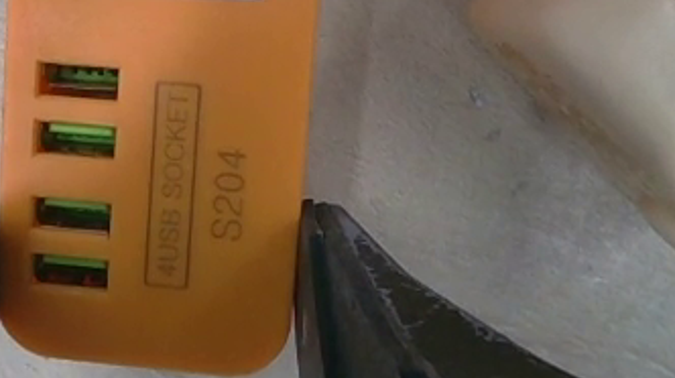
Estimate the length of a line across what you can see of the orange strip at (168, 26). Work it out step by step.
Real size ≈ 4.7 cm
Edge pixels: (9, 13), (313, 38)
Size in the image = √((313 - 9)² + (38 - 13)²) = 305 px
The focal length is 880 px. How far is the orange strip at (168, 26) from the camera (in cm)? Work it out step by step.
Depth = focal length · real size / size in the image = 880 · 4.7 / 305 = 13.6 cm
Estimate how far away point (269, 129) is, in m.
0.135
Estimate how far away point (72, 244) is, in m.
0.141
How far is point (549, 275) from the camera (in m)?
0.165
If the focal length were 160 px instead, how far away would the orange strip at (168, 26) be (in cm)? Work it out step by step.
Depth = focal length · real size / size in the image = 160 · 4.7 / 305 = 2.5 cm
